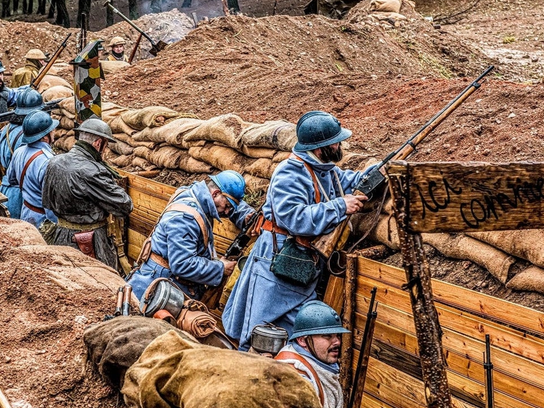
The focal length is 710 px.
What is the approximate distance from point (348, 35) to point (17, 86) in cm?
580

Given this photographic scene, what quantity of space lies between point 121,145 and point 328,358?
556 centimetres

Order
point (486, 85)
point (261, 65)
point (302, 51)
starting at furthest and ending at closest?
point (302, 51) → point (261, 65) → point (486, 85)

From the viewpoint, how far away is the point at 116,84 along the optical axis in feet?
35.2

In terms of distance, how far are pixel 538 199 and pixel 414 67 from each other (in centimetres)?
954

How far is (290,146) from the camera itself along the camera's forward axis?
545 centimetres

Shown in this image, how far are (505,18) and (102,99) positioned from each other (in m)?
12.3

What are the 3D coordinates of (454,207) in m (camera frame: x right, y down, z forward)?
(0.63, 0.01, 2.46)

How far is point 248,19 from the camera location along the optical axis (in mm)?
12612

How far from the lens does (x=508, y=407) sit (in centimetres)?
337

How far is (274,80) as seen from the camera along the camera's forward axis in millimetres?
8755

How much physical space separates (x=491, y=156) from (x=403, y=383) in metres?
1.60

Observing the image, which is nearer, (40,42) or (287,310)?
(287,310)

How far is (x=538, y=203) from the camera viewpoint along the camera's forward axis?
2515 mm

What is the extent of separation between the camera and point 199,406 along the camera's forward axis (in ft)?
8.41

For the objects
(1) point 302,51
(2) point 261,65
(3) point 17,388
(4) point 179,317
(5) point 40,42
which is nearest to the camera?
(3) point 17,388

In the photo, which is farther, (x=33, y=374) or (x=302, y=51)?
(x=302, y=51)

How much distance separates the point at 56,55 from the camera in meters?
10.8

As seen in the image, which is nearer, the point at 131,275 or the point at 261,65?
the point at 131,275

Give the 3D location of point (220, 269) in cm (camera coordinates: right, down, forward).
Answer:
(-33, 42, 461)

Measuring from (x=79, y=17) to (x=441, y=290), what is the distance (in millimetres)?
28439

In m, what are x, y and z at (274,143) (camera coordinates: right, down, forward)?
(0.02, -0.48, 5.61)

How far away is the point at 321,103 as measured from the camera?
24.1 ft
